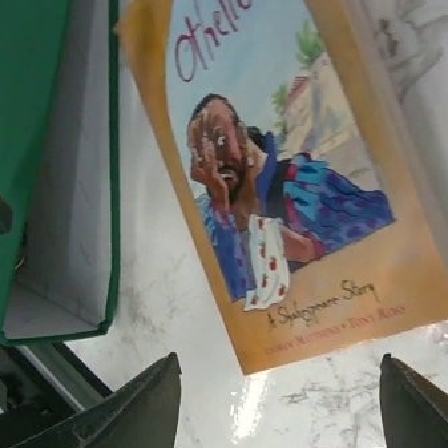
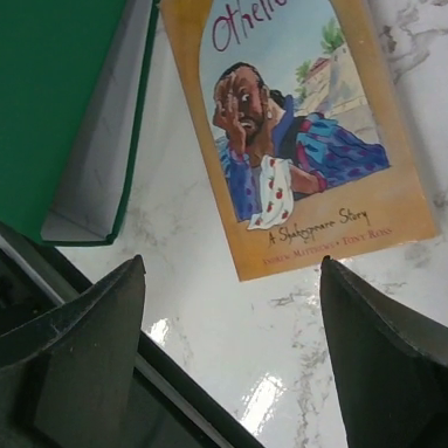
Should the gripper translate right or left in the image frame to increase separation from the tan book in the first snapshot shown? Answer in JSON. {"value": "left"}
